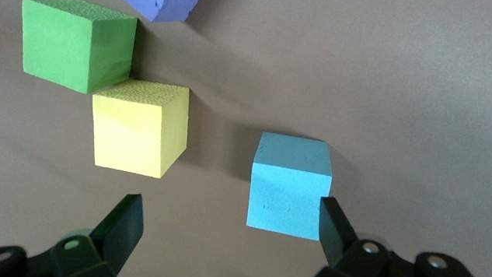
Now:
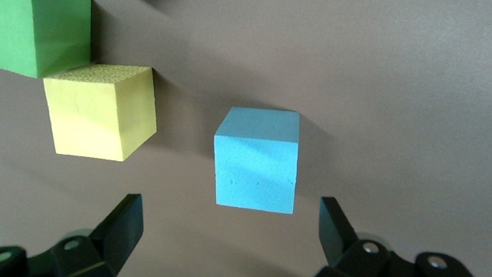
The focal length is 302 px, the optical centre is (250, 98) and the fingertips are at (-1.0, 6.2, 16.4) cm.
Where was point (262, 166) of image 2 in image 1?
[295, 195]
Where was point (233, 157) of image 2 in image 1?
[269, 184]
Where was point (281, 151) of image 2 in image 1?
[315, 182]
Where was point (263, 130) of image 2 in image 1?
[297, 160]
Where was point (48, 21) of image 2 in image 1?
[102, 41]
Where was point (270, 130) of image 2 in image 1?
[303, 160]
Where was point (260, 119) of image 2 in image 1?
[292, 148]
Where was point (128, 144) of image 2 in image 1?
[165, 162]
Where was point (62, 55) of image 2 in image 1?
[108, 72]
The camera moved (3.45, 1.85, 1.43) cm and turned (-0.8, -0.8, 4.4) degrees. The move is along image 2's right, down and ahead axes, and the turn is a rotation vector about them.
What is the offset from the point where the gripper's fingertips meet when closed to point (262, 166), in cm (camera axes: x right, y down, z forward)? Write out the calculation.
Match in image 1: (295, 195)
Lens distortion: small
Corrected for the turn = (295, 195) rotated by (0.8, 0.8, -4.4) degrees = (306, 187)
Disparity in x = 306 - 262 = 44 px
Pixels from centre = 306 - 250 = 56 px
Depth = (focal length × move right - pixels from centre × move ahead) / disparity = (302 × 3.45 - 56 × 1.43) / 44 = (1041.9 - 80.08) / 44 = 961.82 / 44 = 21.9 cm
Right of the camera = (x - centre x) × depth / focal length = (262 - 250) × 21.9 / 302 = 0.9 cm
Down from the camera = (y - centre y) × depth / focal length = (166 - 98) × 21.9 / 302 = 4.9 cm
From the fingertips = (right, down, depth) - fingertips = (0.9, 4.9, 21.9) - (-1.0, 6.2, 16.4) = (1.9, -1.3, 5.5) cm
Would the fingertips close on that exact spot? no
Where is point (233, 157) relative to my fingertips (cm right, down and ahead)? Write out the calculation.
Match in image 1: (269, 184)
Lens distortion: small
Corrected for the turn = (269, 184) rotated by (0.8, 0.8, -4.4) degrees = (280, 178)
Disparity in x = 280 - 233 = 47 px
Pixels from centre = 280 - 250 = 30 px
Depth = (focal length × move right - pixels from centre × move ahead) / disparity = (302 × 3.45 - 30 × 1.43) / 47 = (1041.9 - 42.9) / 47 = 999 / 47 = 21.3 cm
Right of the camera = (x - centre x) × depth / focal length = (233 - 250) × 21.3 / 302 = -1.2 cm
Down from the camera = (y - centre y) × depth / focal length = (157 - 98) × 21.3 / 302 = 4.2 cm
From the fingertips = (right, down, depth) - fingertips = (-1.2, 4.2, 21.3) - (-1.0, 6.2, 16.4) = (-0.2, -2.0, 4.9) cm
Would the fingertips close on that exact spot? no
